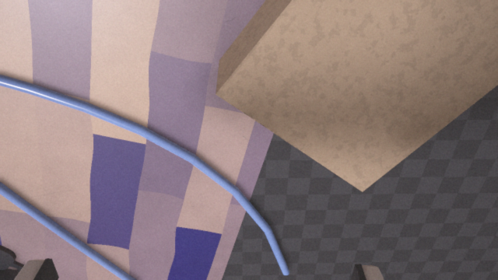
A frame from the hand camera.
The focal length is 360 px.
How far away from the viewer does the surface at (428, 202) sit in centimeters? About 25.3 centimetres
From this vantage point, how far off is the box @ (361, 75) in centimeters? About 15.2 centimetres
Hey, which is nearer the camera, the key @ (8, 259) or the surface at (121, 17)? The surface at (121, 17)
Estimate the true distance between the box @ (361, 75) and the surface at (121, 17). Measure in centimeters. About 11.7 centimetres
What's the depth of the surface at (5, 95) in this frame in centimeters? About 19.7 centimetres
Does the surface at (387, 205) or the surface at (189, 103) sit farther from the camera? The surface at (387, 205)
From the camera, how far is the surface at (471, 214) in centimeters? About 26.2 centimetres
